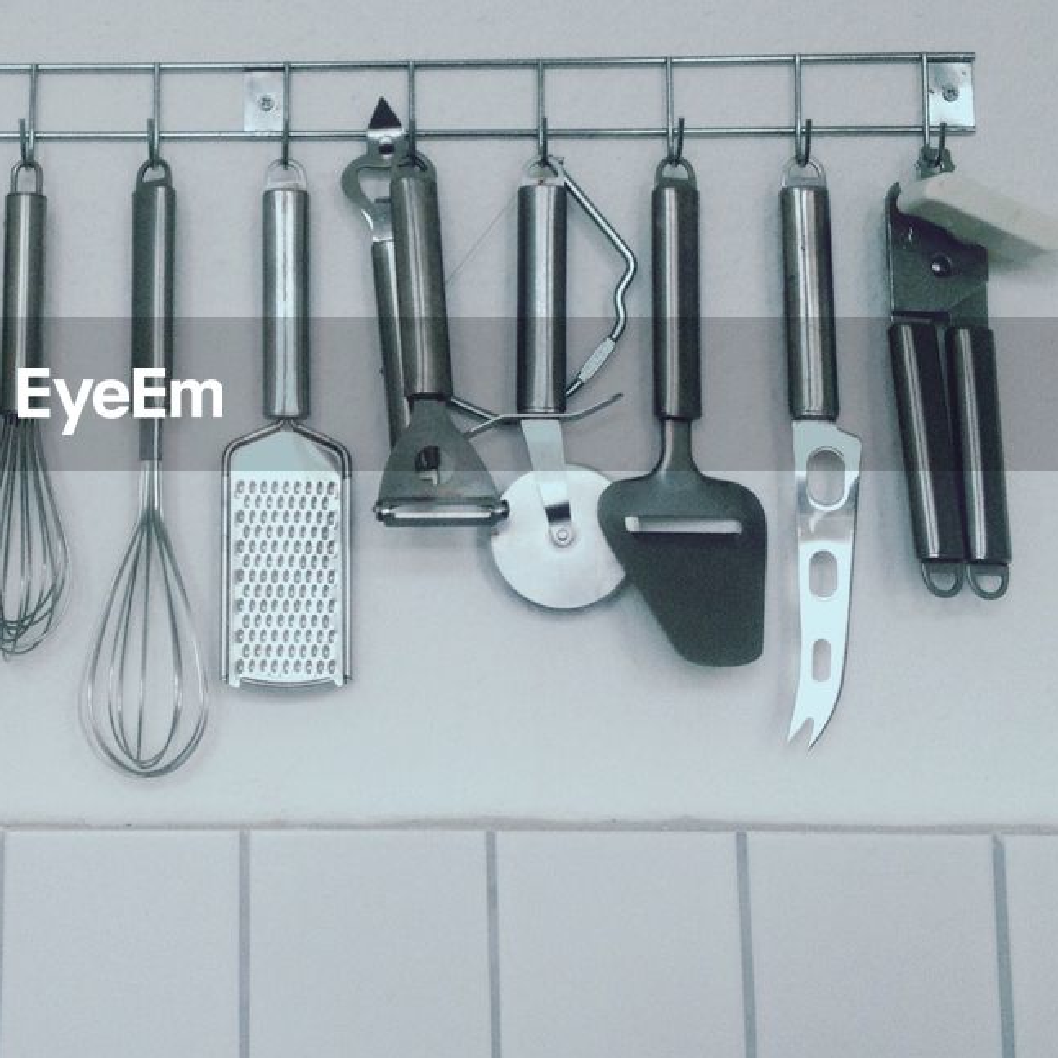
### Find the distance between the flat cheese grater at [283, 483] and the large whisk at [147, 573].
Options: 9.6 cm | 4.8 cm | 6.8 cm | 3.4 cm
6.8 cm

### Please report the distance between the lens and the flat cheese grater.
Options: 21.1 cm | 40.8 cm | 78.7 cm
78.7 cm

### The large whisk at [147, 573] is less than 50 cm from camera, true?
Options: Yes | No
No

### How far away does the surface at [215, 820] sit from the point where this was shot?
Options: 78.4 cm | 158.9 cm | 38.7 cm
78.4 cm

